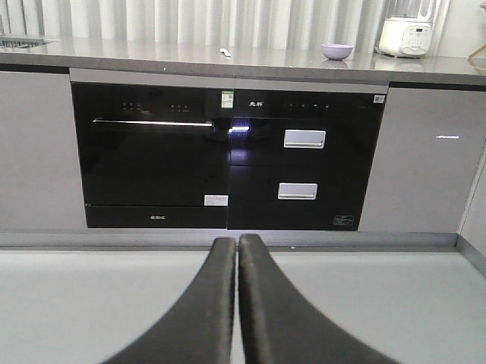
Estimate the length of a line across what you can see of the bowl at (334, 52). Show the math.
True size ≈ 11.5 cm
Edges: (322, 52), (351, 52)
Apparent size = 351 − 322 = 29 px
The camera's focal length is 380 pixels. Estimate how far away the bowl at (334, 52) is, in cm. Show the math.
Distance = focal length × true size / apparent size = 380 × 11.5 / 29 = 150.7 cm
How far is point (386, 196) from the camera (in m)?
1.613
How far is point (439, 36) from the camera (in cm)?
192.8
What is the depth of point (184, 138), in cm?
143.7
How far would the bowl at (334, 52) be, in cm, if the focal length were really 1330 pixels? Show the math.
Distance = focal length × true size / apparent size = 1330 × 11.5 / 29 = 527.4 cm
